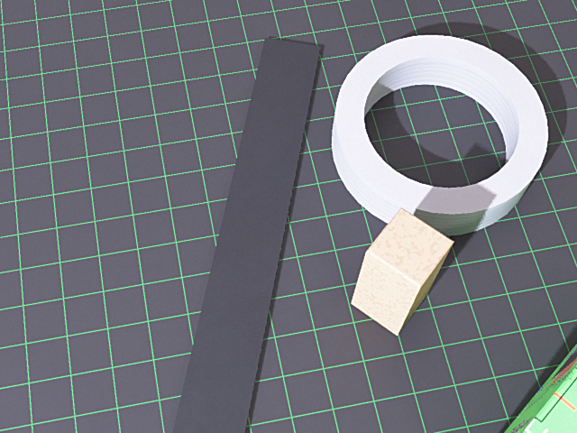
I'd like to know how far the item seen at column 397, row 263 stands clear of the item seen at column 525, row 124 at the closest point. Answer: approx. 0.9 inches
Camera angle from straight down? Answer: approx. 27°
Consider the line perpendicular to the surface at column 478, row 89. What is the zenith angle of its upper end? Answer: approx. 90°
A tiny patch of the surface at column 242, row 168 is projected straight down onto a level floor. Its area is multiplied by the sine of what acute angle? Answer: approx. 90°
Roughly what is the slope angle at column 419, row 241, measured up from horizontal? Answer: approx. 0°
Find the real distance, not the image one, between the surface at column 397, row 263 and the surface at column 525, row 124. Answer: approx. 4.8 inches
